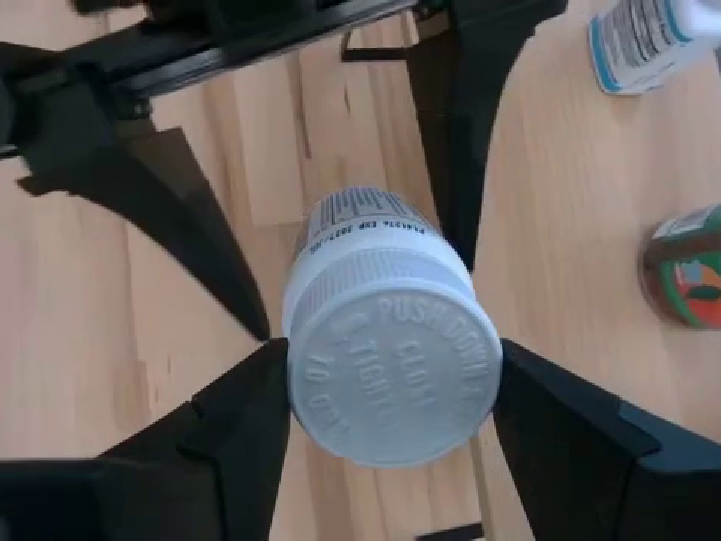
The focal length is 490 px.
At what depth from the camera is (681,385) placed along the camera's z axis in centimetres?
26.4

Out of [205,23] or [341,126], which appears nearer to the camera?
[205,23]

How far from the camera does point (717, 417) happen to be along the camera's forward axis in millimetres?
266

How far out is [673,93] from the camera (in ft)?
0.963

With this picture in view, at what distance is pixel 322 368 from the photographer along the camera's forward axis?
3.63 inches

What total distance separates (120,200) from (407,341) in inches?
3.36

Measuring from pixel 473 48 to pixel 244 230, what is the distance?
0.283m

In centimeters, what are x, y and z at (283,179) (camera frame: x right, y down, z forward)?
(-6.2, -7.3, 39.0)

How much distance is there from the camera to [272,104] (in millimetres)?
398

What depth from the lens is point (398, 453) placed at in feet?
0.324

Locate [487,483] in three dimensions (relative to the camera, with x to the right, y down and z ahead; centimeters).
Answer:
(6.1, 10.2, 23.5)

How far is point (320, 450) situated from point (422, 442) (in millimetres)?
287

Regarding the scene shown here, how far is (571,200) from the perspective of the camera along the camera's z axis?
0.269 m

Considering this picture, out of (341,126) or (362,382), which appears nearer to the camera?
(362,382)

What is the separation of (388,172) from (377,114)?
0.051m

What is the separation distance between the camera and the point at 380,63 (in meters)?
0.423

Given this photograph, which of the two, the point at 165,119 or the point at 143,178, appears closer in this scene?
the point at 143,178

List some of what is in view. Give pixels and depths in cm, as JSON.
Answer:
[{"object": "white bottle", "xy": [389, 368], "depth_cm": 9.3}]
